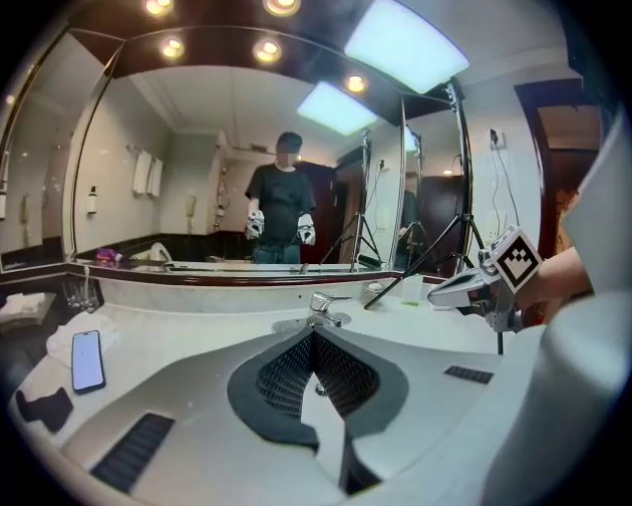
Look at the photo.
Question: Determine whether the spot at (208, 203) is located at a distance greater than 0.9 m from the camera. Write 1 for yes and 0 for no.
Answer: 1

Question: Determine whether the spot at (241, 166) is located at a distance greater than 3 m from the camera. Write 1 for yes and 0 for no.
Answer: 0

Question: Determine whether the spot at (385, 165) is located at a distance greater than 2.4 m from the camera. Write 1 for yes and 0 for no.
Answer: 0

